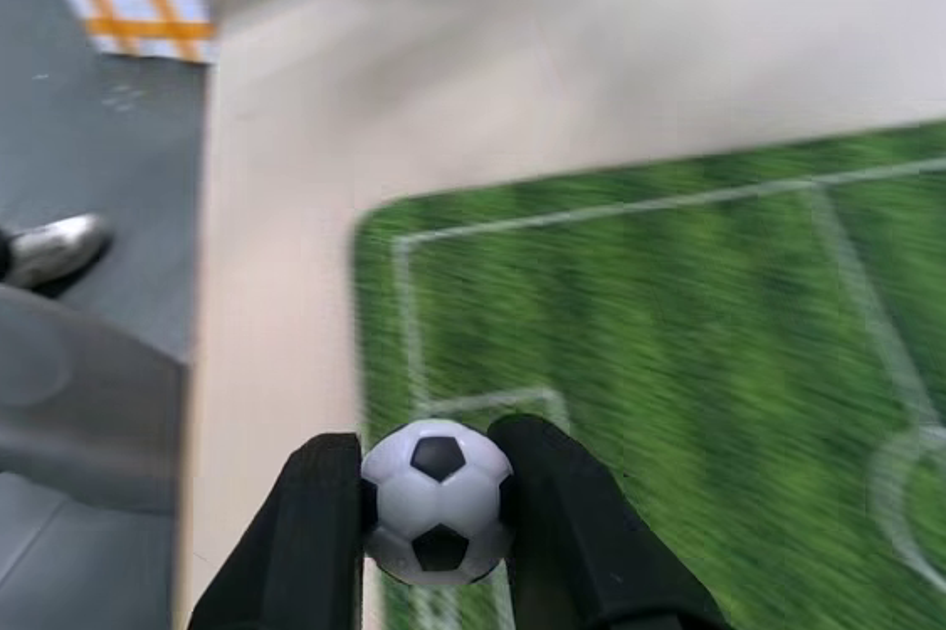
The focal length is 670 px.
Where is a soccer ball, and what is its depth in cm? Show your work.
Location: (436, 476)
Endpoints: (436, 420), (436, 585)
Apparent span = 585 − 420 = 165 px
Real span ≈ 2.1 cm
Depth = focal length × real span ÷ apparent span = 670 × 2.1 ÷ 165 = 8.5 cm
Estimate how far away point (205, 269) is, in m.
0.193
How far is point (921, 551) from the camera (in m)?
0.127
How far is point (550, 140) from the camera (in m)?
0.188
